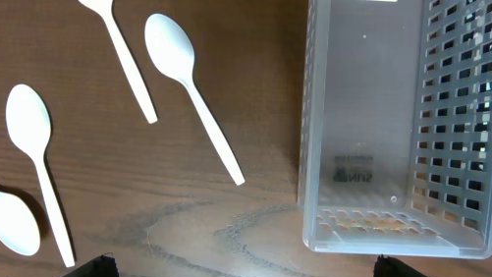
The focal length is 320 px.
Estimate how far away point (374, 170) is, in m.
0.295
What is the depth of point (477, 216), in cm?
21.3
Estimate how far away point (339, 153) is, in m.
0.293
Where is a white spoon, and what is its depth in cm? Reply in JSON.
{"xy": [169, 47], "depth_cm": 28.0}
